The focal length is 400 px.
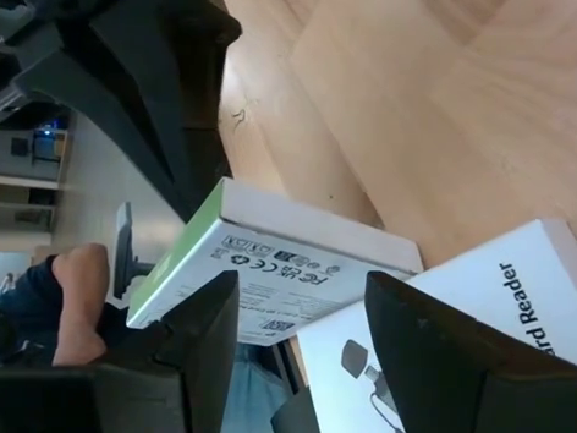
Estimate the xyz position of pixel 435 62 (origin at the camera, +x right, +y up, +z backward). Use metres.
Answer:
(0.056, 0.059, -0.156)

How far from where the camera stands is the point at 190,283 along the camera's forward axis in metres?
0.14

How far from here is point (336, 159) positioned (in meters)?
0.20

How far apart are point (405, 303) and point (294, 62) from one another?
7.42 inches

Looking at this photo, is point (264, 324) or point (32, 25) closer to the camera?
point (32, 25)

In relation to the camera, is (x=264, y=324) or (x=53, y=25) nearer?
(x=53, y=25)

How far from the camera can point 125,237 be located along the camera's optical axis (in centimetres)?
86.3

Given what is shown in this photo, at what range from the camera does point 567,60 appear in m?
0.12

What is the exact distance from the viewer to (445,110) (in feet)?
0.49

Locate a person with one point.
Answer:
(66, 301)

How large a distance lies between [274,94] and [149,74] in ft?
0.43

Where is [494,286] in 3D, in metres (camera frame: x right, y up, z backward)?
(0.058, -0.020, -0.115)

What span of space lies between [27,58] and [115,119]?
36mm

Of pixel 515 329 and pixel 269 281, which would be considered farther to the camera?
pixel 269 281

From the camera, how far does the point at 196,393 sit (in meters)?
0.07

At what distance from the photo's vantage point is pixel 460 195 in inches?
5.63

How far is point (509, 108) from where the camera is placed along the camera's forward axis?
131 mm

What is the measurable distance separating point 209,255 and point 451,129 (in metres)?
0.10
